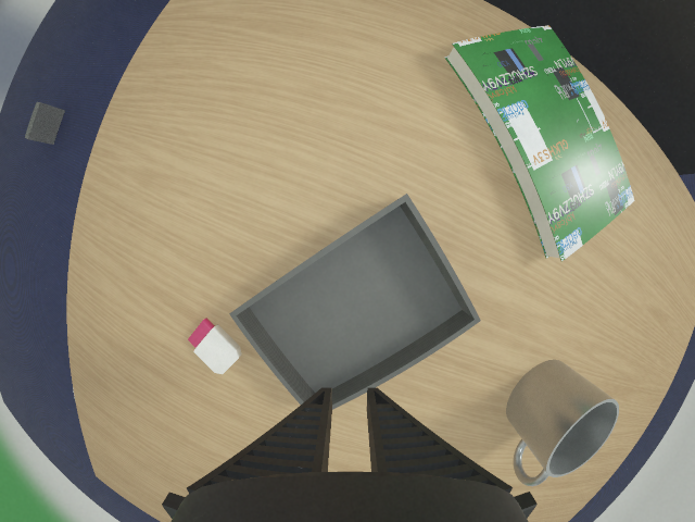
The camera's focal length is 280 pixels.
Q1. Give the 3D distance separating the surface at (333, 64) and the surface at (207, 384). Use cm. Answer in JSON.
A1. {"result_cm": 30.8}

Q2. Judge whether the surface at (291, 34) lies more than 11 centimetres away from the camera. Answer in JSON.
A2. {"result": true}

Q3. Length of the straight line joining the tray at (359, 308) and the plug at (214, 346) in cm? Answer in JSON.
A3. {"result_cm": 12.7}

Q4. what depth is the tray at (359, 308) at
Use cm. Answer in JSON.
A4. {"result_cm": 21.1}

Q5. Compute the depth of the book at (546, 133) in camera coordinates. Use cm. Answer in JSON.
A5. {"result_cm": 17.0}

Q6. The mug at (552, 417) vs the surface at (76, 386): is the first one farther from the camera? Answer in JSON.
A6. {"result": false}

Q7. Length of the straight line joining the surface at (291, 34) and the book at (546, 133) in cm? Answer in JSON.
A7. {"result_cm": 23.4}

